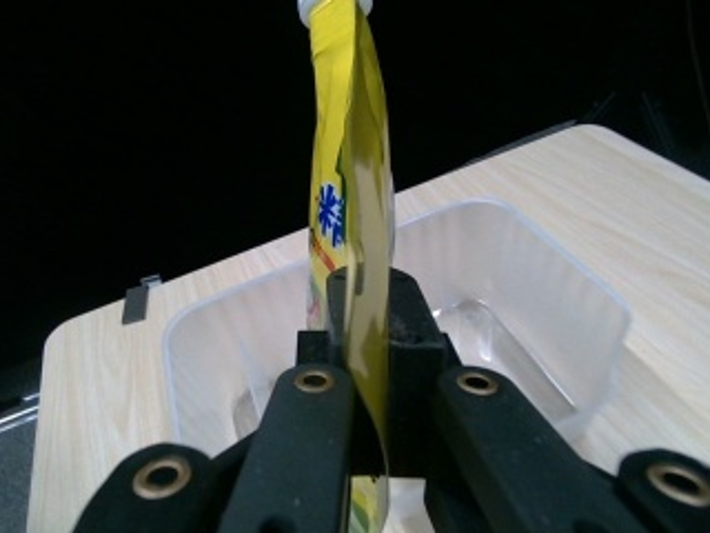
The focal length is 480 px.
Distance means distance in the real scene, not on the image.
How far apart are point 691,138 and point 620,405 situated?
122.0 centimetres

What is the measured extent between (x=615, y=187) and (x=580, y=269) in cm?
22.8

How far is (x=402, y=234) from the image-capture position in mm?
330

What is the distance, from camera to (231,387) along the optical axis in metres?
0.34

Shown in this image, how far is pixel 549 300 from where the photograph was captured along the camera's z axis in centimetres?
31.7

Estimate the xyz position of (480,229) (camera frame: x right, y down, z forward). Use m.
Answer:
(0.086, -0.025, 0.343)

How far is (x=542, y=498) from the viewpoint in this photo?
0.05 m

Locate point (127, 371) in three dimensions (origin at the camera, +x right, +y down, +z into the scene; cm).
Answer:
(-18.7, 8.7, 38.2)

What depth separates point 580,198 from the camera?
0.46 meters

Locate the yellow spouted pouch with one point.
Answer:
(351,223)

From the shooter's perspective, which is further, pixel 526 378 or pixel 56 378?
pixel 56 378

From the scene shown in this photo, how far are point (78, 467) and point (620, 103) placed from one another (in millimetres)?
1422

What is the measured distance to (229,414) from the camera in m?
0.33

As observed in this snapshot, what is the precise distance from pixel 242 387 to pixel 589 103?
1255 mm

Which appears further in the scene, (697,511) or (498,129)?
(498,129)

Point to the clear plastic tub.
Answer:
[558,276]

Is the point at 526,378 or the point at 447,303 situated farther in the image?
the point at 447,303

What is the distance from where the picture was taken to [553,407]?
31.6cm

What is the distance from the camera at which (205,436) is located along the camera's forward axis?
0.27m
